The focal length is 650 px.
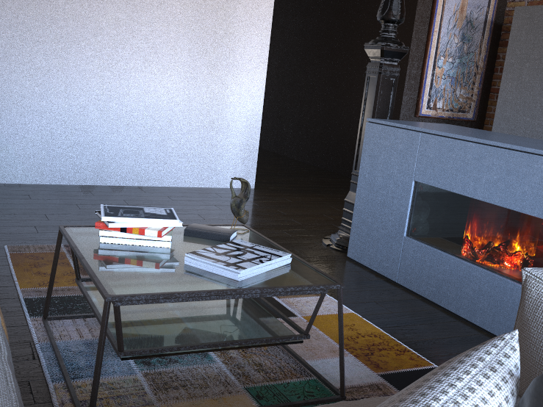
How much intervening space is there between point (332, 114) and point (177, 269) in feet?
18.9

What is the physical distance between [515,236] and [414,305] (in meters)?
0.62

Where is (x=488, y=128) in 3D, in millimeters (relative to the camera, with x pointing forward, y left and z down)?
(6950, -2276, -779)

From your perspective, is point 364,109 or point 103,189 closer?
point 364,109

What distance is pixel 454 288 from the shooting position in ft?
10.2

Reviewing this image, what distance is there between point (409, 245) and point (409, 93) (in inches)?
133

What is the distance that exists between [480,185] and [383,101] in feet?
3.91

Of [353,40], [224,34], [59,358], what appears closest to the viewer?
[59,358]

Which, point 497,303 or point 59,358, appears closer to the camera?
point 59,358

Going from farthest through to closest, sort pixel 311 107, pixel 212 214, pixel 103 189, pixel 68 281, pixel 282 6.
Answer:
pixel 282 6, pixel 311 107, pixel 103 189, pixel 212 214, pixel 68 281

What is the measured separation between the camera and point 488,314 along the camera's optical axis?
2927mm

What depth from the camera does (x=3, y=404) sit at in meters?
1.22

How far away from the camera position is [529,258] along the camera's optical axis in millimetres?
2763

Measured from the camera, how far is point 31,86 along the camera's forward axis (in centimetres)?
489

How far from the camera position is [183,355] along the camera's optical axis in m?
2.33

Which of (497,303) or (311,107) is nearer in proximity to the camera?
(497,303)

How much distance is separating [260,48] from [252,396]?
4.07 m

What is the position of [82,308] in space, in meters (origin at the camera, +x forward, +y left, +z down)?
(2.66, 0.78, 0.43)

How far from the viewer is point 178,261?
2111mm

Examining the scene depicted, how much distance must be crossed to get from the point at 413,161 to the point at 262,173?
361cm

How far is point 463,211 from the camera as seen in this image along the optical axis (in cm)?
311

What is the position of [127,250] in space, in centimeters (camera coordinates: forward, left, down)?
(216, 48, 16)

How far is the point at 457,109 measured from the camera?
6.73 m
